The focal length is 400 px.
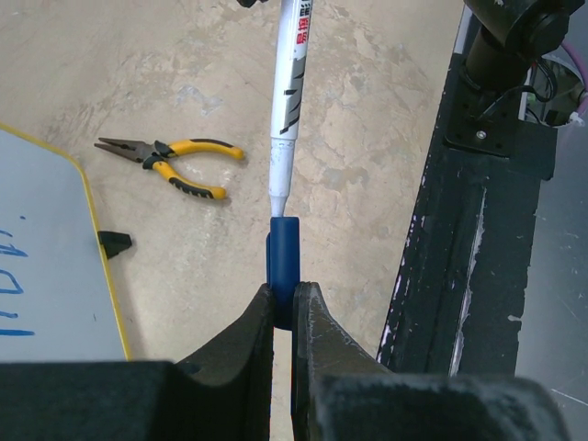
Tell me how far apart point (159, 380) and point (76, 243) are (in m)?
0.362

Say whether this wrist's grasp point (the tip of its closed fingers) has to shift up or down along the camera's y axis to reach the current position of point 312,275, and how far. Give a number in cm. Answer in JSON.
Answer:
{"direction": "down", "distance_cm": 2.5}

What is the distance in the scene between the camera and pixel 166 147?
41.7 cm

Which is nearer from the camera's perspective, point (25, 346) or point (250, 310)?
point (250, 310)

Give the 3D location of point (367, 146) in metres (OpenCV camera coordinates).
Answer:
(0.079, -0.078, 0.414)

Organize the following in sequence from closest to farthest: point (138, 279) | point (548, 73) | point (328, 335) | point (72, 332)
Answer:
1. point (328, 335)
2. point (72, 332)
3. point (138, 279)
4. point (548, 73)

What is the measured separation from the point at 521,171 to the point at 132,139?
0.410 metres

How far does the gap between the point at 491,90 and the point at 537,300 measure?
0.215m

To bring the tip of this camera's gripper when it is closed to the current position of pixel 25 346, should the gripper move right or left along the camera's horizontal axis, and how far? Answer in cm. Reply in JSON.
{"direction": "left", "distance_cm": 17.3}

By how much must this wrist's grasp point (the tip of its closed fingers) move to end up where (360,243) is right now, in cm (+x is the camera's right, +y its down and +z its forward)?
(6.4, -0.3, 22.6)

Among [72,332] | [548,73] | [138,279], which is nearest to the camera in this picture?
[72,332]

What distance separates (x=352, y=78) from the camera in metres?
0.450

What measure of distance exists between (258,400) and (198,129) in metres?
0.407

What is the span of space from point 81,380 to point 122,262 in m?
0.384

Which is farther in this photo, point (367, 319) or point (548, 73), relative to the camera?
point (548, 73)

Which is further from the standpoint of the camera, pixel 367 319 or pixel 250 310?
pixel 367 319

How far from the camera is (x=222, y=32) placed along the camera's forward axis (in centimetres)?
49.4

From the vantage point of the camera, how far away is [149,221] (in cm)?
40.2

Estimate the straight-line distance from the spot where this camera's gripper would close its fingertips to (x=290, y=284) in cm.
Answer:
0.7

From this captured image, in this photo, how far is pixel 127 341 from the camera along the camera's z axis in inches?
14.08

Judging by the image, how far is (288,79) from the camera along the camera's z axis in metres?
0.129

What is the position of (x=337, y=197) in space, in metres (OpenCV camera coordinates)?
(0.044, -0.023, 0.395)

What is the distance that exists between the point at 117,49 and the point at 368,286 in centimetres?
41.8

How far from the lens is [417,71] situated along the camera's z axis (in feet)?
1.467

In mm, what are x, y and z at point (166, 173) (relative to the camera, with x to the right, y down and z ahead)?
(-128, -48, 405)

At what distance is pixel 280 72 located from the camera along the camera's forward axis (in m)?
0.130

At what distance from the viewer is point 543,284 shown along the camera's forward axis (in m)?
0.338
